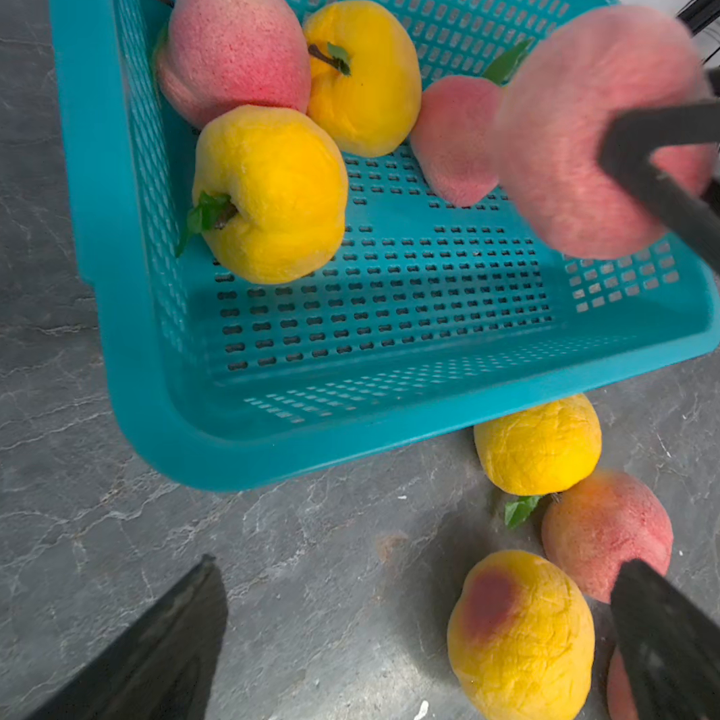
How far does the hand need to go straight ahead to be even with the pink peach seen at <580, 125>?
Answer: About 3.7 in, forward only.
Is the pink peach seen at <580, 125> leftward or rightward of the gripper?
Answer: Right for the pink peach seen at <580, 125>.
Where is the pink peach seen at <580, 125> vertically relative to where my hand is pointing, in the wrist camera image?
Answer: A correction of 3.0 in up.
